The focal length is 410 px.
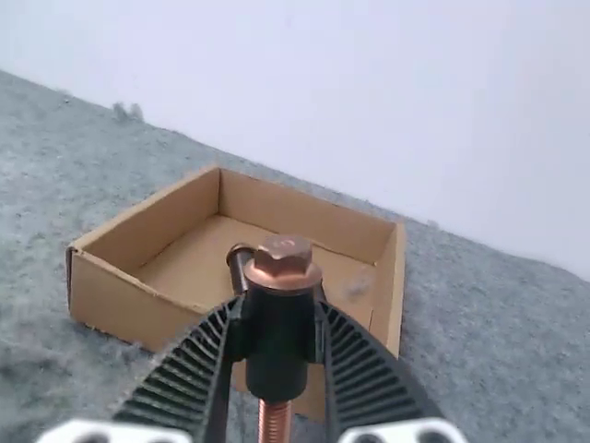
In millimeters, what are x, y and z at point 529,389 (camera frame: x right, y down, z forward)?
(135, 101, 250)

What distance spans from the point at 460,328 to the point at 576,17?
10.66 inches

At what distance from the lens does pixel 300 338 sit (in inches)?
4.40

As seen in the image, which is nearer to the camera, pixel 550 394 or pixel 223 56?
pixel 550 394

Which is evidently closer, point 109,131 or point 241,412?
point 241,412

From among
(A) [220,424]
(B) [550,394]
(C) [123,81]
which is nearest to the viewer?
(A) [220,424]

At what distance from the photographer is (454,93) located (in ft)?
1.28

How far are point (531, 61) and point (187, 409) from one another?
1.299 ft

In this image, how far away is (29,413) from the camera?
0.522 feet

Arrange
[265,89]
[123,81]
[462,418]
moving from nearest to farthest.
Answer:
[462,418]
[265,89]
[123,81]

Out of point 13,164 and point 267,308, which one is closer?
point 267,308

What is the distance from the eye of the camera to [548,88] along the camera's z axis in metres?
0.36

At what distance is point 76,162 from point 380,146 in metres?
0.29

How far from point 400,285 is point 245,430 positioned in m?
0.11

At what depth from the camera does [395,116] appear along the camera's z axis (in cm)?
41.5

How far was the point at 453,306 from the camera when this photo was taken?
310 mm

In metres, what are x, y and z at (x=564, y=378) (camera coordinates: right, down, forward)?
(0.167, 0.101, 0.267)

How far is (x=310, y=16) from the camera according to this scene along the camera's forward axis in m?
0.40

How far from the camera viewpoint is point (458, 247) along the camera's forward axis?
1.334ft

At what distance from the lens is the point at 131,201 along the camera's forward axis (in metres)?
0.33

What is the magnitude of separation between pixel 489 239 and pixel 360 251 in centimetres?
17.9

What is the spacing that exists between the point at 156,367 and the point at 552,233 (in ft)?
1.38

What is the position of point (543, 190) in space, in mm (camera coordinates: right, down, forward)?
(227, -30, 396)
